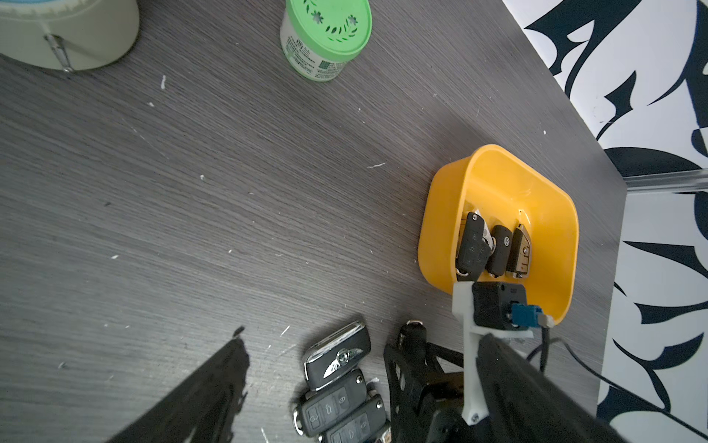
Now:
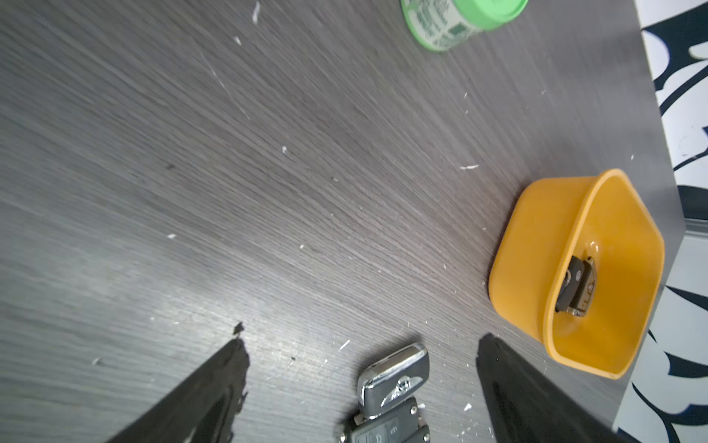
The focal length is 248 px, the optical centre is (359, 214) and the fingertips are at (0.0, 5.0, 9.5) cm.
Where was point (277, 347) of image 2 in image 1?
[221, 338]
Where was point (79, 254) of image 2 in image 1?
[40, 280]
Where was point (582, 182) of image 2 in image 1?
[465, 160]
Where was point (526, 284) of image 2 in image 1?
[439, 254]
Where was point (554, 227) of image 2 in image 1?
[450, 201]
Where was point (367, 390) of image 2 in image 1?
[308, 365]
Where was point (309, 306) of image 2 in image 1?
[245, 300]
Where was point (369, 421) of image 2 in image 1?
[316, 393]
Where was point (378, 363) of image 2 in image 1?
[320, 342]
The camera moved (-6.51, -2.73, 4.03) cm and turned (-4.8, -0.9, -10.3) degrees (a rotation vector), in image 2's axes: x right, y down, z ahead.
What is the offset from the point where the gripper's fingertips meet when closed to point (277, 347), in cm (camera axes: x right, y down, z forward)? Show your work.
Match in image 1: (221, 338)
Lens distortion: small
With the camera's turn undone = (221, 338) rotated by (4.8, 0.9, 10.3) degrees = (213, 287)
Disparity in x = 213 - 277 = -64 px
Pixels from centre = 213 - 359 = -146 px
Depth = (focal length × move right - pixels from centre × move ahead) / disparity = (248 × (-6.51) - (-146) × 4.03) / (-64) = (-1614.48 - (-588.38)) / (-64) = -1026.1 / (-64) = 16.0 cm
Right of the camera ≈ -5.3 cm
Down from the camera ≈ 8.1 cm
Offset = (right, down, depth) - fingertips = (-5.3, 8.1, 16.0) - (0.0, 5.0, 9.5) = (-5.3, 3.1, 6.5) cm
Is that point where the fingertips would close? no
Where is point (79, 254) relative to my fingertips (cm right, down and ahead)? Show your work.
Match in image 1: (40, 280)
Lens distortion: small
With the camera's turn undone = (40, 280) rotated by (4.8, 0.9, 10.3) degrees = (48, 202)
Disparity in y = 202 - 254 = -52 px
Pixels from centre = 202 - 214 = -12 px
Depth = (focal length × move down - pixels from centre × move ahead) / disparity = (248 × (-2.73) - (-12) × 4.03) / (-52) = (-677.04 - (-48.36)) / (-52) = -628.68 / (-52) = 12.1 cm
Right of the camera = (x - centre x) × depth / focal length = (79 - 359) × 12.1 / 248 = -13.7 cm
Down from the camera = (y - centre y) × depth / focal length = (254 - 214) × 12.1 / 248 = 2.0 cm
Offset = (right, down, depth) - fingertips = (-13.7, 2.0, 12.1) - (0.0, 5.0, 9.5) = (-13.7, -3.0, 2.6) cm
Is that point where the fingertips would close? no
